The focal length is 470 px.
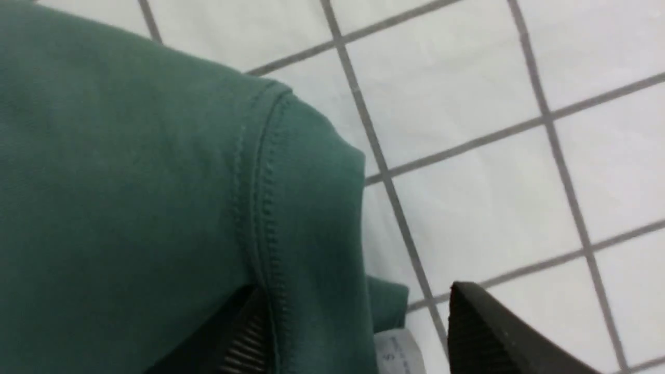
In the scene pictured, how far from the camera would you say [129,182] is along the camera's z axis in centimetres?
11.8

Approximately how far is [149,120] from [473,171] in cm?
9.4

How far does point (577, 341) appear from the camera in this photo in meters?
0.160

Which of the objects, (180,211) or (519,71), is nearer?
(180,211)

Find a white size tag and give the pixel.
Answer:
(398, 353)

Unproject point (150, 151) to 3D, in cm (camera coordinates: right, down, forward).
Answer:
(-4.8, -1.1, 11.8)

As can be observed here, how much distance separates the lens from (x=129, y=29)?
0.475ft

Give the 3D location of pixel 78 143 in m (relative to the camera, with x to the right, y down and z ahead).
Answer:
(-0.065, -0.013, 0.117)

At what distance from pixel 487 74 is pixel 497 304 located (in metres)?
0.075

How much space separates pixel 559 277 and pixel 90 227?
0.139 meters

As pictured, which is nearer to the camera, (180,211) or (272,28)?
(180,211)

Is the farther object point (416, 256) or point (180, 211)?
point (416, 256)

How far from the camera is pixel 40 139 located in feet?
0.385

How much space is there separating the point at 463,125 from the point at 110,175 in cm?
10.0

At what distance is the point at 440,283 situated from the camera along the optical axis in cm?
15.5

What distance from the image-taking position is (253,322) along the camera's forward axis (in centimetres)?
10.0

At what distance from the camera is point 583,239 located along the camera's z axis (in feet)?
0.507

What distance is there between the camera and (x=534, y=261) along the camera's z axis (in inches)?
5.96
